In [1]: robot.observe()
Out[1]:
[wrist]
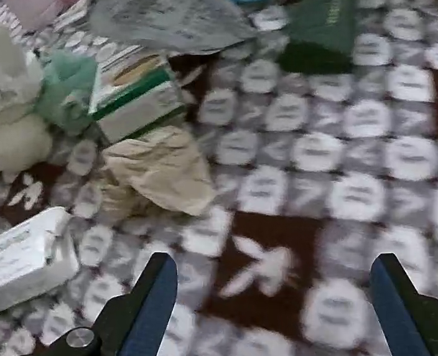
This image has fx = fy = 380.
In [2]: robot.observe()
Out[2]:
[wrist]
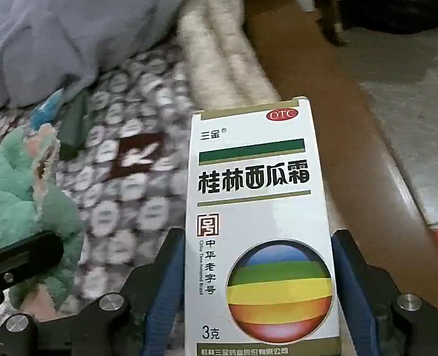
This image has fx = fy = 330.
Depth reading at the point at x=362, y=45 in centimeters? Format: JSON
{"value_cm": 94.3}
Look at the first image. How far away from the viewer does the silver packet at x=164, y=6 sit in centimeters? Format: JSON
{"value_cm": 20.6}
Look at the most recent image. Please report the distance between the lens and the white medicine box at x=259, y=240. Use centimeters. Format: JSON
{"value_cm": 10.7}
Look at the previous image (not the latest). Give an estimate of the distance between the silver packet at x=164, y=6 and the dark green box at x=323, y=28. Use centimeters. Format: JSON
{"value_cm": 9.7}
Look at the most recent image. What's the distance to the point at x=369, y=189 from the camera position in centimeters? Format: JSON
{"value_cm": 19.4}
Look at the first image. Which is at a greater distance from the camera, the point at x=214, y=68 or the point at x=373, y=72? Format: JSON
{"value": "point at x=214, y=68"}
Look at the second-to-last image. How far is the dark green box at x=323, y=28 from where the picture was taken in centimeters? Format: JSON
{"value_cm": 21.4}
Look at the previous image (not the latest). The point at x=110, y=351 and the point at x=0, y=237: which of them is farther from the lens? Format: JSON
{"value": "point at x=0, y=237"}
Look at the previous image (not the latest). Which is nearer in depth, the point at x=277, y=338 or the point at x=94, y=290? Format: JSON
{"value": "point at x=277, y=338"}
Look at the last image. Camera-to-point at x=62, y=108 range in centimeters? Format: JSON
{"value_cm": 40.4}
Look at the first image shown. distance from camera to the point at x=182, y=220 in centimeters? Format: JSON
{"value_cm": 20.5}
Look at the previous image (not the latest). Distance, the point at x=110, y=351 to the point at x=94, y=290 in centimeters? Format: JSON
{"value_cm": 13.5}
